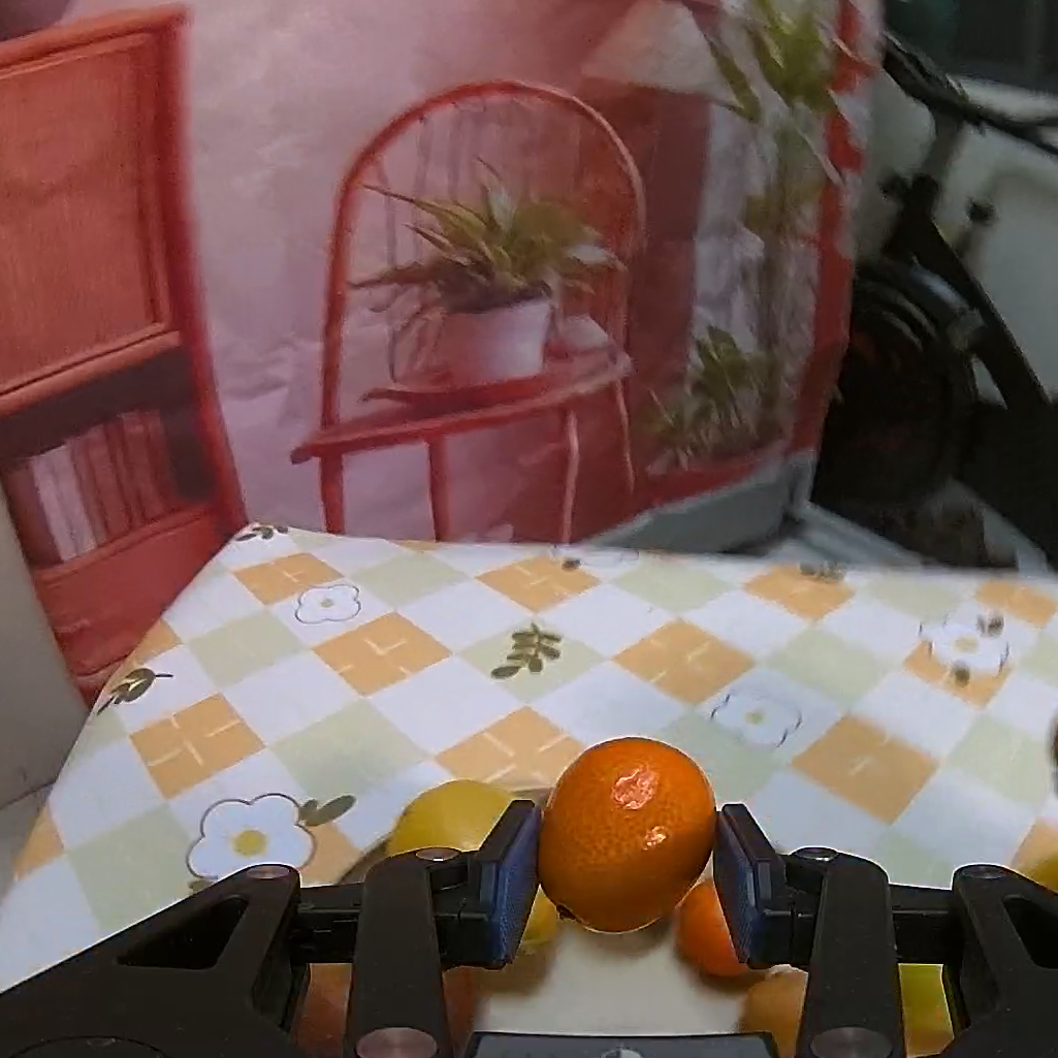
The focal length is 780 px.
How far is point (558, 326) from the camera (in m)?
0.840
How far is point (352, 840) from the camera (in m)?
0.293
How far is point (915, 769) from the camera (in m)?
0.345
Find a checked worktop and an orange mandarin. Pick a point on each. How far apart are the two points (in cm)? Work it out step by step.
Checked worktop: pixel (599, 641), depth ~ 41.5 cm
Orange mandarin: pixel (627, 832), depth ~ 13.7 cm
Offset across the image ~ 3.6 cm
Depth offset = 41.5 - 13.7 = 27.8 cm
Straight-line distance = sqrt(offset across the image**2 + depth offset**2) = sqrt(3.6**2 + 27.8**2) = 28.0 cm
